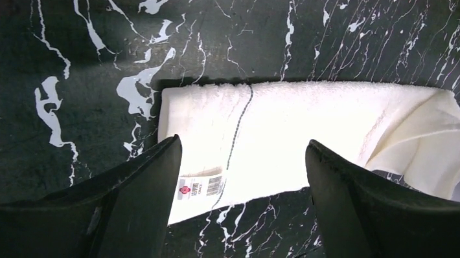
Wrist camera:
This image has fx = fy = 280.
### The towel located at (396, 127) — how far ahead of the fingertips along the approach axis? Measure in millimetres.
~155 mm

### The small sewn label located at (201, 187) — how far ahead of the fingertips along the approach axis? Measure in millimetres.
~22 mm

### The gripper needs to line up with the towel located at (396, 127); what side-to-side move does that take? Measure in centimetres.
right 22.0 cm

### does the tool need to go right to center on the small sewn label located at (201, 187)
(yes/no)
no

